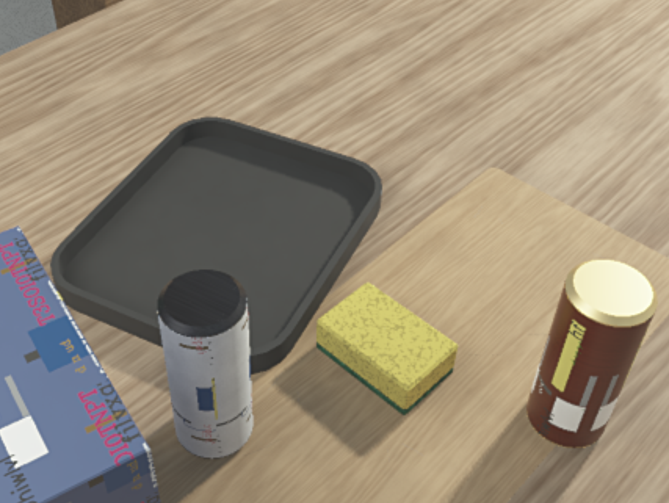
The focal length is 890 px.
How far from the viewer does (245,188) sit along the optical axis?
0.785 metres

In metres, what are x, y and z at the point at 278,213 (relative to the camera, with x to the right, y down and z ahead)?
(-0.049, -0.033, 0.763)

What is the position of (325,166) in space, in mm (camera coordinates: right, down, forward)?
(-9, -77, 805)

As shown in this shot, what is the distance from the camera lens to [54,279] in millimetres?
676

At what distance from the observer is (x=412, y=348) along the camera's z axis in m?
0.627

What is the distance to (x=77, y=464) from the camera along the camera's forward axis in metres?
0.351

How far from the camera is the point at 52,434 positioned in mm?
360

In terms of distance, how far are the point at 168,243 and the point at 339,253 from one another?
0.145m

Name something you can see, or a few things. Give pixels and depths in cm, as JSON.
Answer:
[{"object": "tray", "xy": [226, 223], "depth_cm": 75.2}, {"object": "sponge", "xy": [386, 347], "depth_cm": 62.7}, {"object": "can", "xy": [207, 361], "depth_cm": 51.6}, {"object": "box", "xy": [55, 458], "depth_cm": 35.2}]

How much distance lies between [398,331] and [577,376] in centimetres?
13.2

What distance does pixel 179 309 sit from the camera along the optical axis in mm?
509

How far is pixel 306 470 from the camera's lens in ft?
1.938

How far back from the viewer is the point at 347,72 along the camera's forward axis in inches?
36.49
